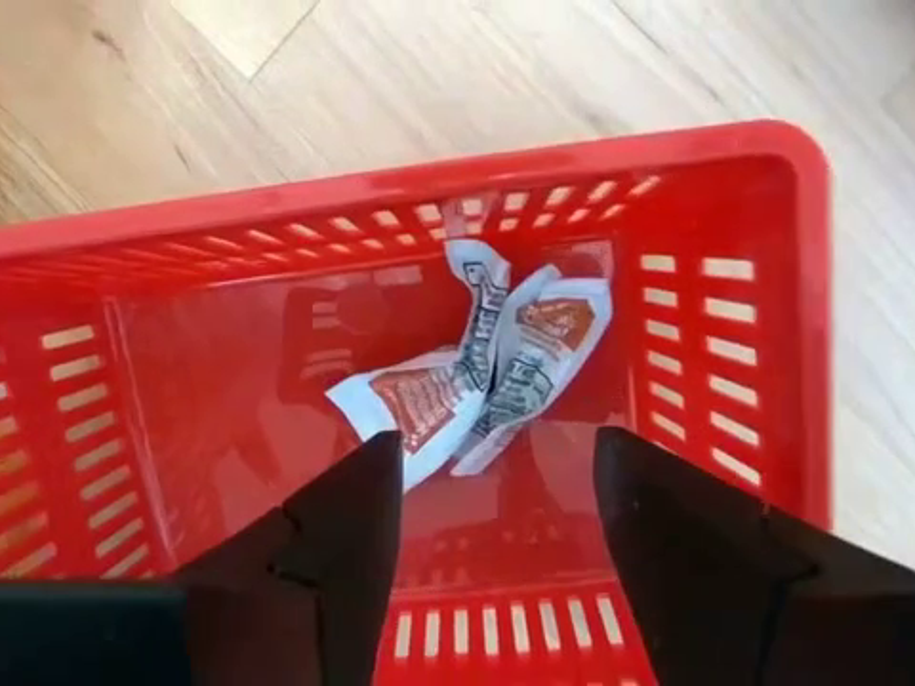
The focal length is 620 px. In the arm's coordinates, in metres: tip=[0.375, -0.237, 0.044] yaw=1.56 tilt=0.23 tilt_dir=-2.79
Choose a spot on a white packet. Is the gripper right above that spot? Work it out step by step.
White packet: at (551, 334)
Spot straight below the gripper: (494, 410)
Gap right in the image ≈ 0.013 m
Gap up in the image ≈ 0.017 m
Image right, in the arm's axes = (cos(yaw), sin(yaw)) = (cos(1.56), sin(1.56)) = (0.011, 1.000)
Image up, in the arm's axes = (-sin(yaw), cos(yaw)) = (-1.000, 0.011)
Move = gap right × image right + gap up × image up = 0.013 × (0.011, 1.000) + 0.017 × (-1.000, 0.011) = (-0.017, 0.013) m
Target = tip + move = (0.375, -0.237) + (-0.017, 0.013) = (0.358, -0.224) m
Length of the move = √((-0.017)² + 0.013²) = 0.021 m
Lined up (within 0.02 m)? 0.021 ≥ 0.02, so no
